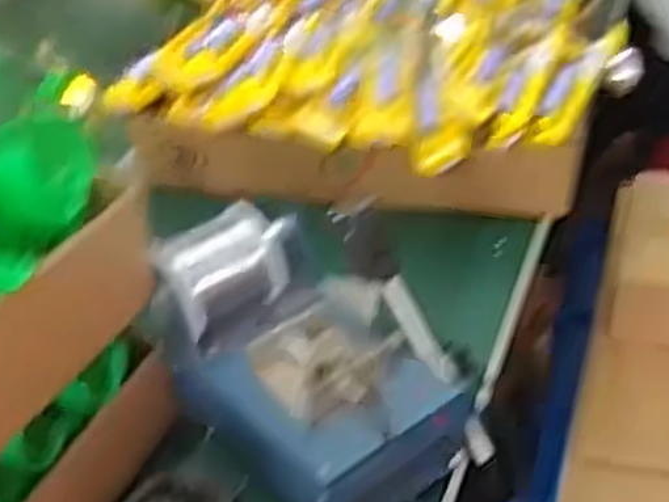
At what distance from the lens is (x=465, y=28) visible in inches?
37.21

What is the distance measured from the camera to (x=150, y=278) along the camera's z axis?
2.055ft

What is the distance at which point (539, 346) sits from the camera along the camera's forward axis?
131.7 cm

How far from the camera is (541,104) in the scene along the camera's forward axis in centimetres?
85.2

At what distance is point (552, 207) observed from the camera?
2.891ft

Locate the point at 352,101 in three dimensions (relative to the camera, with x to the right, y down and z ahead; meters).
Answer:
(0.018, -0.126, 0.869)

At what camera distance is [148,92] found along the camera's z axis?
3.135ft

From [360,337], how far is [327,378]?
0.144ft

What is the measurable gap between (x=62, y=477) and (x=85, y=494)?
0.131 ft

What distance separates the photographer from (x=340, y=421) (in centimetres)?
57.8

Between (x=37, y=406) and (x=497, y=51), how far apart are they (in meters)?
0.540

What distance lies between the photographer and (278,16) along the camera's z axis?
99.9 centimetres

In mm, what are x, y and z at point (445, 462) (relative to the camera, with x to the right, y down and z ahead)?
(69, 132, 594)

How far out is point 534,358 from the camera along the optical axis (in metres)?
1.315

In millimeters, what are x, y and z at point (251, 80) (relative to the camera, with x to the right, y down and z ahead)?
(-68, -145, 892)
